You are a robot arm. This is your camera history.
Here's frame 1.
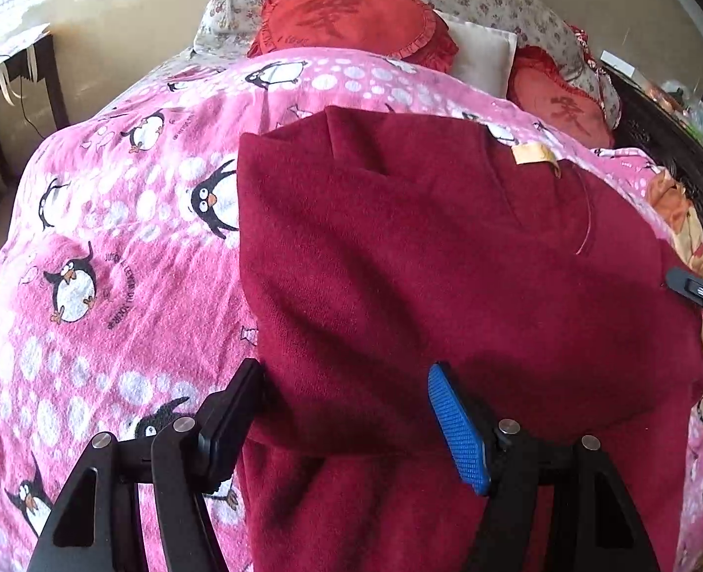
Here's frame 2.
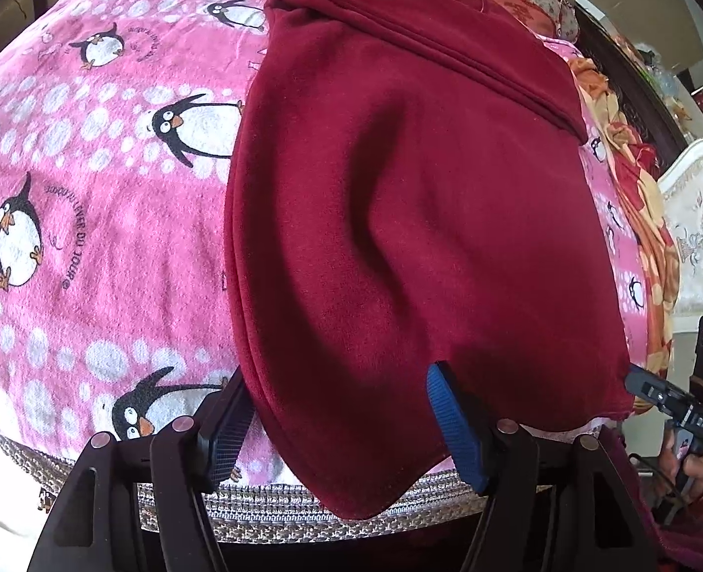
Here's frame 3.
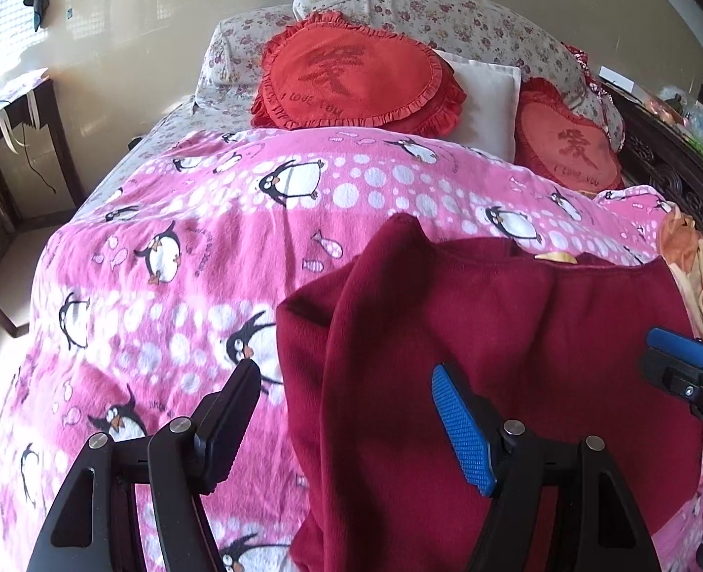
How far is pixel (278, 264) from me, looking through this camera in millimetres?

189mm

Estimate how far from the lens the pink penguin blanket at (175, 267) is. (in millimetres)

187mm

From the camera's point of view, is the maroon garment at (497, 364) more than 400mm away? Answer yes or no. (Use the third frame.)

no

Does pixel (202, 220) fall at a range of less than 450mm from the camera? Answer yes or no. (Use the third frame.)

yes

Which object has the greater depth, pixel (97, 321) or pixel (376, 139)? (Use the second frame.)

pixel (376, 139)

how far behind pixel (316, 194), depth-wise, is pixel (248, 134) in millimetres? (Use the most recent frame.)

232mm

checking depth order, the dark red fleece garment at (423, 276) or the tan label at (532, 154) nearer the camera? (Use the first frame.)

the dark red fleece garment

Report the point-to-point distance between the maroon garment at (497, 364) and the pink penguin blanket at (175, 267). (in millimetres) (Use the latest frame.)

216mm

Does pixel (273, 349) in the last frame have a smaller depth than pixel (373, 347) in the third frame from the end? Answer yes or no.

no

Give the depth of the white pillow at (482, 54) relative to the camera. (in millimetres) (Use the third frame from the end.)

494mm

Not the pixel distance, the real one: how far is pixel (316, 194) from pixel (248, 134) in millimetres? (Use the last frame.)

334mm

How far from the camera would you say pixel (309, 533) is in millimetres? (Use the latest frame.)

119mm

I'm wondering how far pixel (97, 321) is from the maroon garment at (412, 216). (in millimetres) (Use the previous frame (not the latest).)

151mm

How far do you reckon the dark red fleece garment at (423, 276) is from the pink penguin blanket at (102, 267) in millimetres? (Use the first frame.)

180mm

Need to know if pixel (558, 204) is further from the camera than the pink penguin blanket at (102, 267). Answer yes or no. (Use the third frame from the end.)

yes

